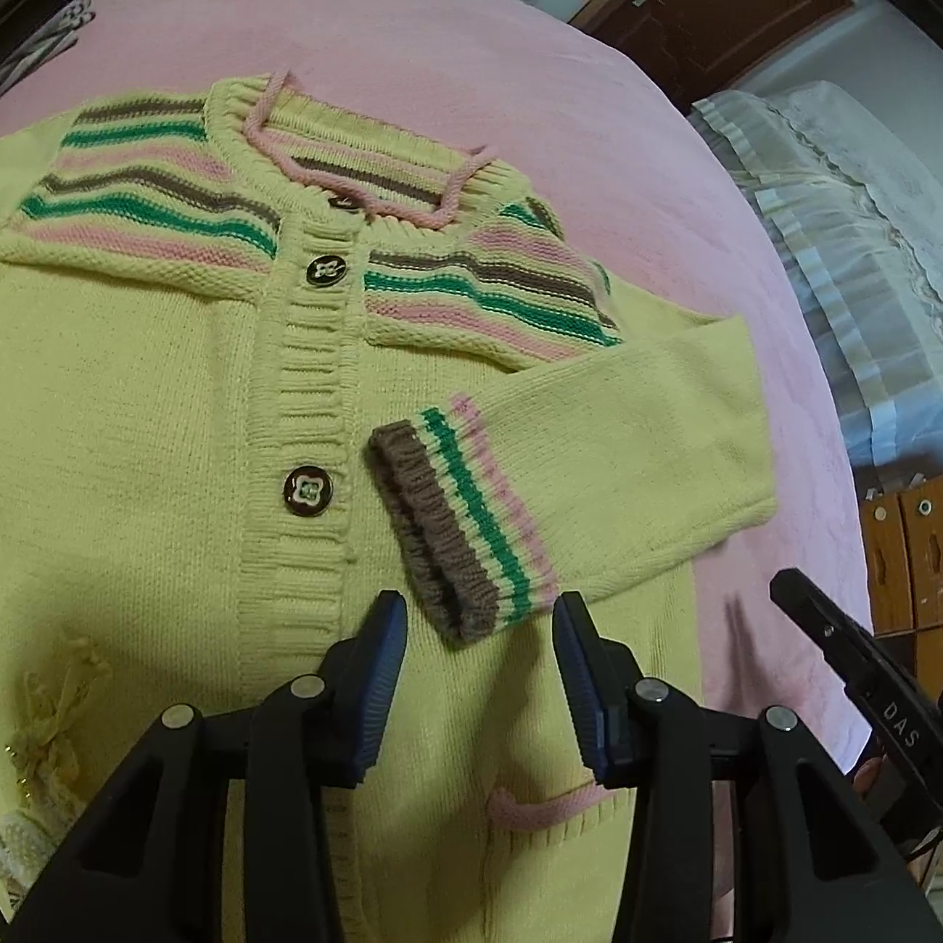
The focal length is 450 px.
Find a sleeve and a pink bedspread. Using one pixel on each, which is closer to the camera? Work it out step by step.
Sleeve: at (591, 473), depth ~ 14.6 cm
Pink bedspread: at (640, 194), depth ~ 28.0 cm
Depths: 14.6 < 28.0
Closer: sleeve
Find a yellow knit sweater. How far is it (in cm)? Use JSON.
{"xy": [257, 358], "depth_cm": 10.4}
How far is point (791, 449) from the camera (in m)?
0.280
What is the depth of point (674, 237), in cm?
28.1
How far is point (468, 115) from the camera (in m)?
0.204
